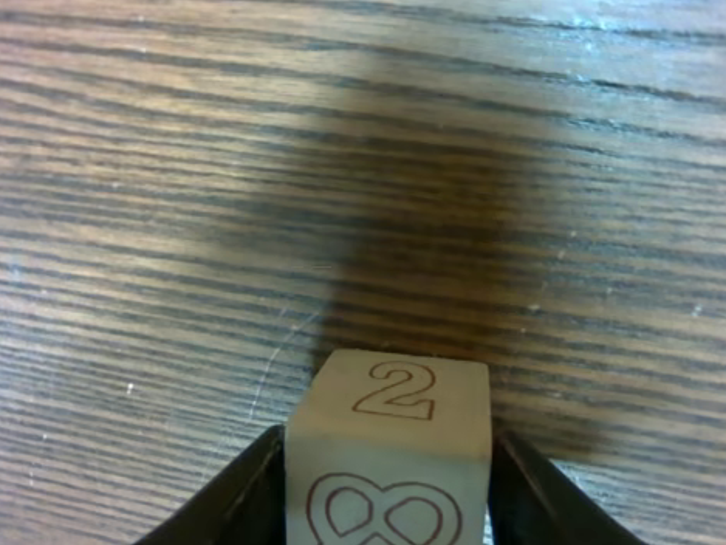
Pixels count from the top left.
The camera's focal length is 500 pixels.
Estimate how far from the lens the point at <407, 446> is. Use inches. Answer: That's 2.8 in.
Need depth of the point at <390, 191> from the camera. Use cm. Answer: Approximately 9.3 cm.
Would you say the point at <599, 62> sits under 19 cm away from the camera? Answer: Yes.
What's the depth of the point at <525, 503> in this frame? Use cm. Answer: Depth: 7.1 cm.
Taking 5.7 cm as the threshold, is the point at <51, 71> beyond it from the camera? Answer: Yes.
